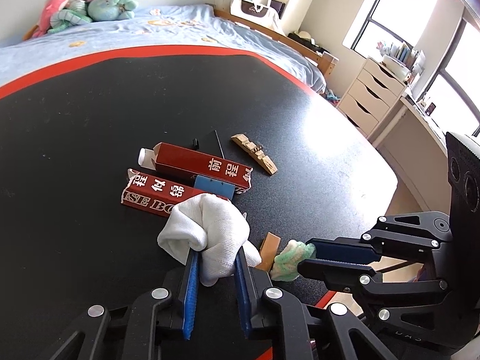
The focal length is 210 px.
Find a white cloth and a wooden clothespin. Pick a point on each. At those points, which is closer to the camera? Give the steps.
White cloth: at (207, 222), depth: about 11.6 cm
Wooden clothespin: at (255, 149), depth: about 20.5 cm
Compare the depths: 11.6 < 20.5
Closer to the camera: white cloth
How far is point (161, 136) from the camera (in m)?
0.198
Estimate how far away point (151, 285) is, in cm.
12.3
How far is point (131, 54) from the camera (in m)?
0.310
